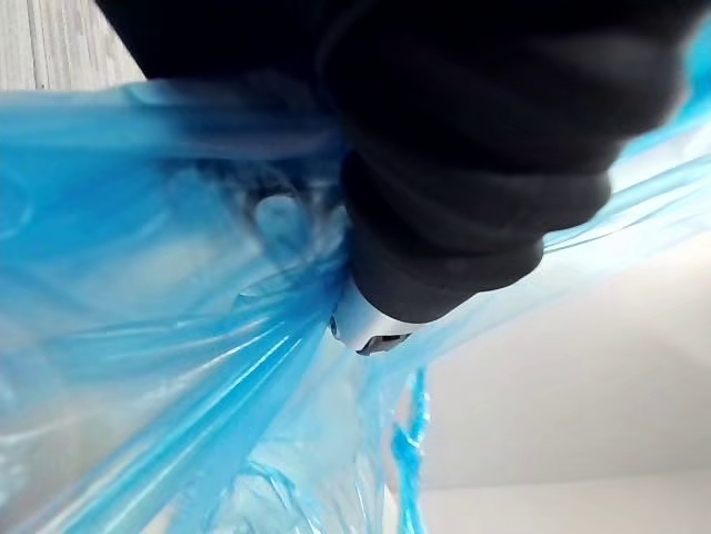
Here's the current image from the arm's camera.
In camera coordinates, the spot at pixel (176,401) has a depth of 155 mm.
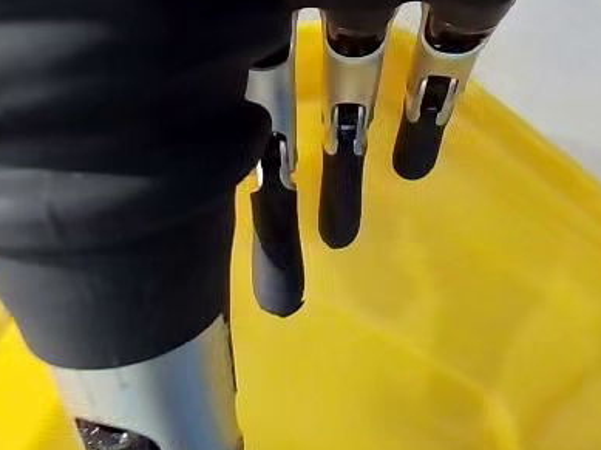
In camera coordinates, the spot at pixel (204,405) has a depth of 65 mm.
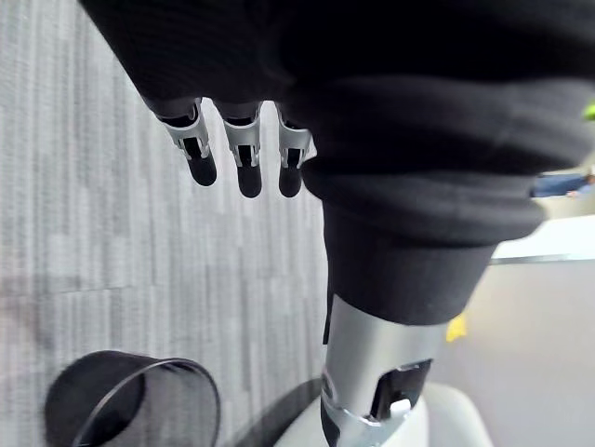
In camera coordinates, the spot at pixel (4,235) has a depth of 435 mm.
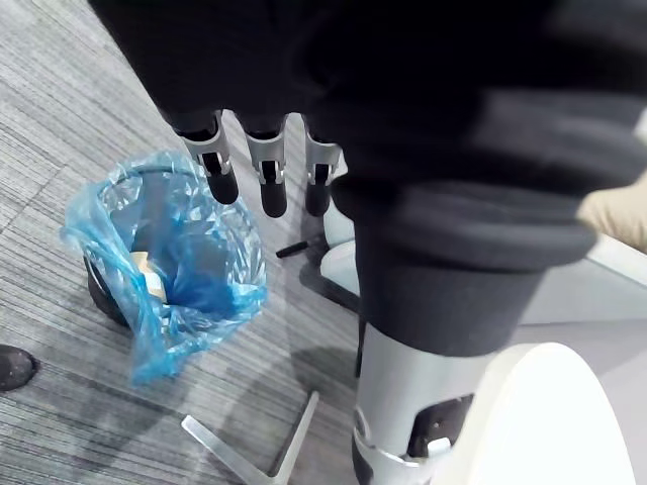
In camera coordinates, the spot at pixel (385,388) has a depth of 82 mm.
